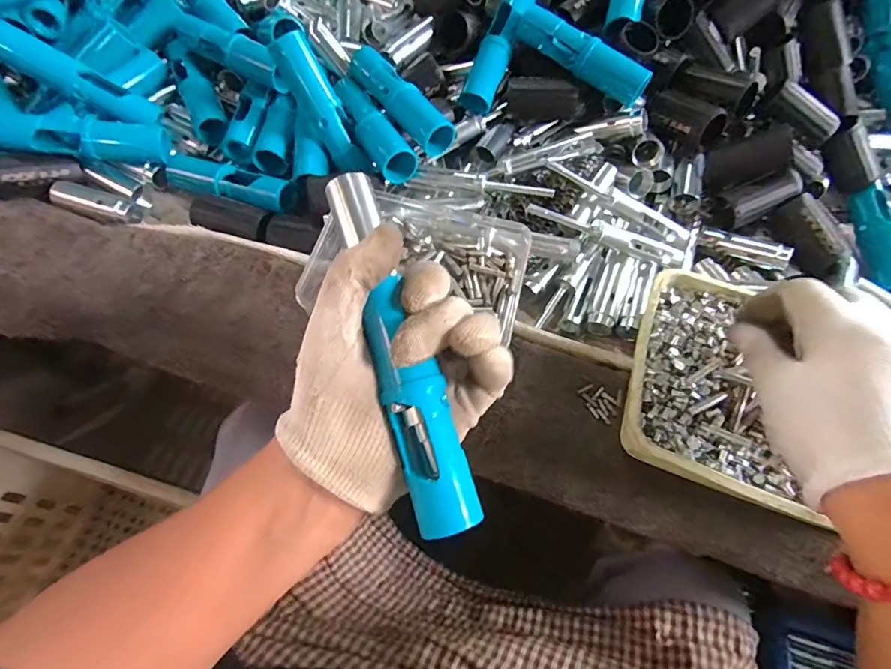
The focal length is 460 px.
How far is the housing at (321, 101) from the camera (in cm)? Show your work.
Edge pixels: (281, 35), (355, 171)
Actual span: about 12.7 cm
Apparent span = sqrt((355 - 281)^2 + (171 - 35)^2) = 155 px
Depth = focal length * actual span / apparent span = 460 * 12.7 / 155 = 37.7 cm
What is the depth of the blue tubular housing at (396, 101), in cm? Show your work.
Edge pixels: (355, 51), (449, 147)
Actual span: about 11.3 cm
Apparent span = sqrt((449 - 355)^2 + (147 - 51)^2) = 134 px
Depth = focal length * actual span / apparent span = 460 * 11.3 / 134 = 38.8 cm
